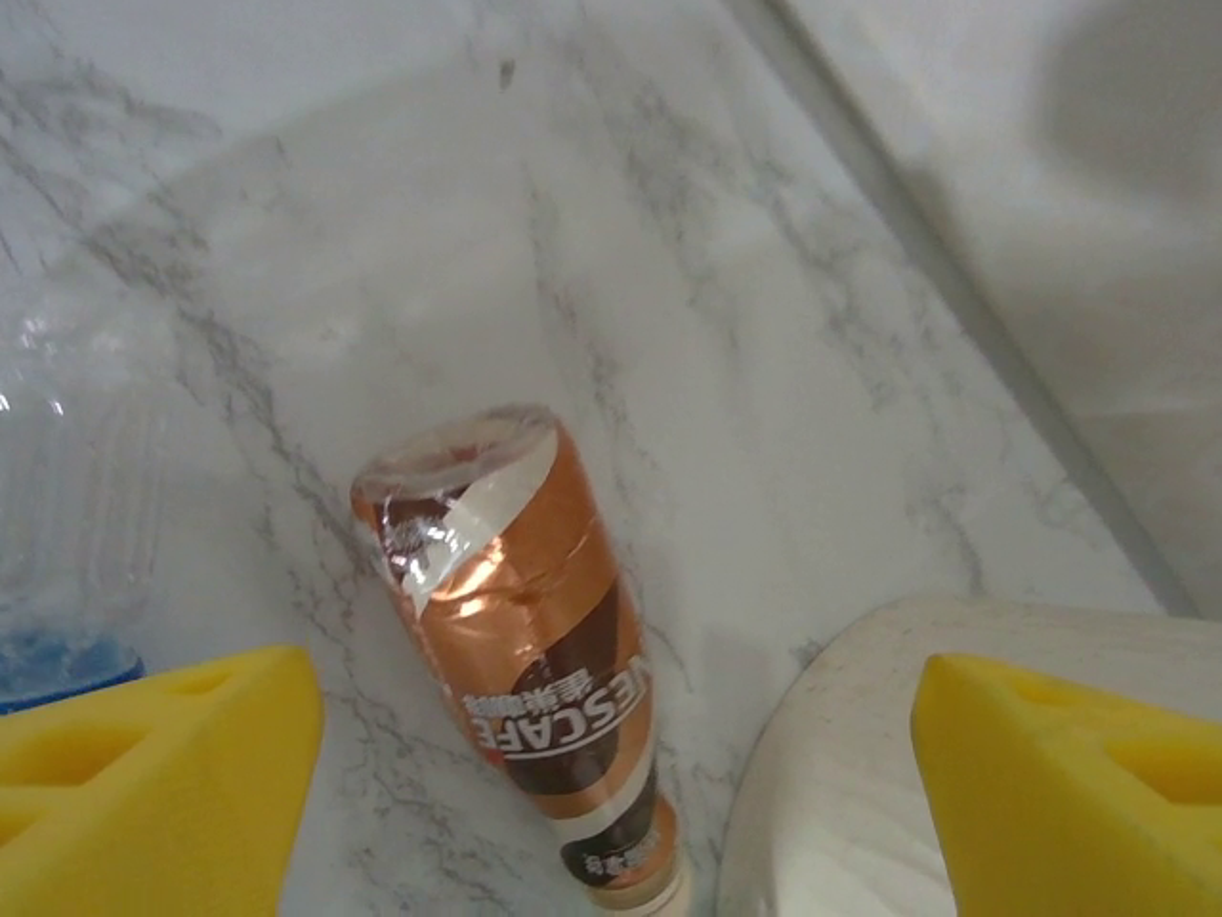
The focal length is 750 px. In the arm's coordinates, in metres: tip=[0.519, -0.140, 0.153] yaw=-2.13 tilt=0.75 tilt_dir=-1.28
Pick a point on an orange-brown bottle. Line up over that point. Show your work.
Orange-brown bottle: pixel (518, 633)
Spot straight below the gripper: (413, 589)
Gap right in the image: about 0.020 m
Gap up in the image: about -0.010 m
Image right, in the arm's axes = (cos(yaw), sin(yaw)) = (cos(-2.13), sin(-2.13)) = (-0.531, -0.848)
Image up, in the arm's axes = (-sin(yaw), cos(yaw)) = (0.848, -0.531)
Move = gap right * image right + gap up * image up = 0.020 * (-0.531, -0.848) + (-0.010) * (0.848, -0.531) = (-0.019, -0.012) m
New position = tip + move = (0.519, -0.140) + (-0.019, -0.012) = (0.500, -0.152) m
Length of the move = sqrt((-0.019)^2 + (-0.012)^2) = 0.022 m
Lined up before moving (within 0.02 m)? 0.022 >= 0.02, so no
